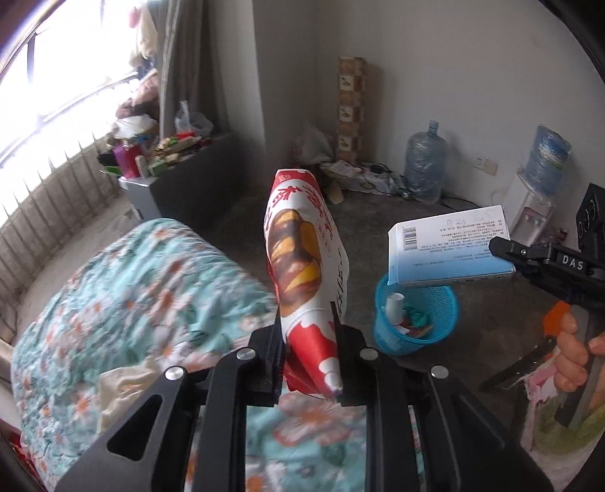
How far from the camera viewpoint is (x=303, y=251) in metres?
0.098

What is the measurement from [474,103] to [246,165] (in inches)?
56.54

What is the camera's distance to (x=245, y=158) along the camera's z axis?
1.262m

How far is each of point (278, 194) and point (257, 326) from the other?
0.164 m

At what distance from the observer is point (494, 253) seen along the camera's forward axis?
0.533 ft

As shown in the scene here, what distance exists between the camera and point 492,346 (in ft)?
2.072

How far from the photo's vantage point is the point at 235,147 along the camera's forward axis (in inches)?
44.17

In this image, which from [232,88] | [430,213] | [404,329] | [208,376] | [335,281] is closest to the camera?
[208,376]

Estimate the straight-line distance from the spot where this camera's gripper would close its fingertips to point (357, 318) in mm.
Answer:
712

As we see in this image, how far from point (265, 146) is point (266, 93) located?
0.976 ft

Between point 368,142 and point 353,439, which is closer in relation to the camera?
point 353,439

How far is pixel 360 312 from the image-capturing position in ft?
2.637

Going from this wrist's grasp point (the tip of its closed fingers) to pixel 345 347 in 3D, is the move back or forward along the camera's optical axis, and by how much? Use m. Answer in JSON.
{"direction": "back", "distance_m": 0.050}

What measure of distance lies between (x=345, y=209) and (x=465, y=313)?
0.784 m

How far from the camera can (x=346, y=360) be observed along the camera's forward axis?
7.6cm

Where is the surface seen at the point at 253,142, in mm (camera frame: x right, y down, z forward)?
(-276, -633, 1172)

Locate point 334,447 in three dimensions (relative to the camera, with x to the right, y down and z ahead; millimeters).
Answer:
(30, 178, 160)

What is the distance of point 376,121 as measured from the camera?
1.266m

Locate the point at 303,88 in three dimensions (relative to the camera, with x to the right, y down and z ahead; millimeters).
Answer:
(3, -1036, 1175)

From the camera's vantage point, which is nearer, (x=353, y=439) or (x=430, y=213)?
(x=353, y=439)

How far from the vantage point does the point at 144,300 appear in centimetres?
25.7

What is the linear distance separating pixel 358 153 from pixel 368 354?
148.7cm

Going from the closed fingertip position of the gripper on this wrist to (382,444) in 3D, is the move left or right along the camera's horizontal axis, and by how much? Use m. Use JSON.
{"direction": "right", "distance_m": 0.020}

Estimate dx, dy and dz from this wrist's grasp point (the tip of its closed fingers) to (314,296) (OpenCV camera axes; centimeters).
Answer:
(0.4, -2.0, -4.6)

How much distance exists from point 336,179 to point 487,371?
3.946ft

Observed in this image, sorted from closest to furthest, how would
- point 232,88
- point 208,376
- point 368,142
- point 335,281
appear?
point 208,376 → point 335,281 → point 232,88 → point 368,142

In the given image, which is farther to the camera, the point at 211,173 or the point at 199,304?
the point at 211,173
